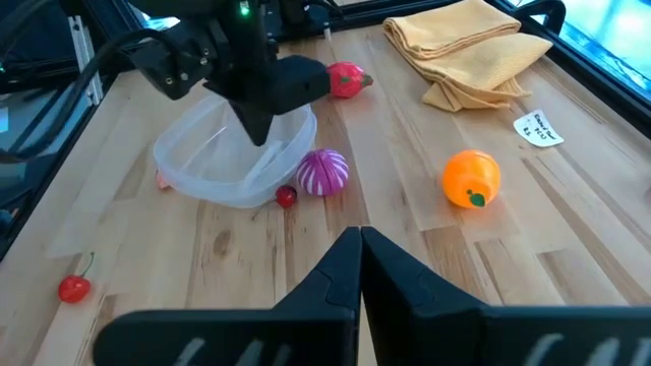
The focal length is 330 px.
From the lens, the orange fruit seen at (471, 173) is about 12.1 inches away.
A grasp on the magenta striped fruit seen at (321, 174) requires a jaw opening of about 2.2 inches.
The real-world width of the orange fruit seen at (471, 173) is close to 2.1 inches.
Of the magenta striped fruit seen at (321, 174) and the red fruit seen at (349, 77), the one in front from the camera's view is the magenta striped fruit.
